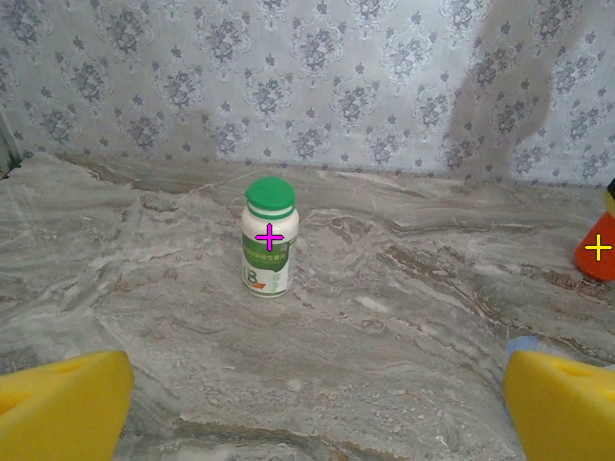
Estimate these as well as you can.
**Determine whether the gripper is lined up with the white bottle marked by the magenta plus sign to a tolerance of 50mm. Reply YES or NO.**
NO

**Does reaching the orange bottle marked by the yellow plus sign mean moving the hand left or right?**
Right

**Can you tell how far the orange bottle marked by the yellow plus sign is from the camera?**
Approximately 408mm

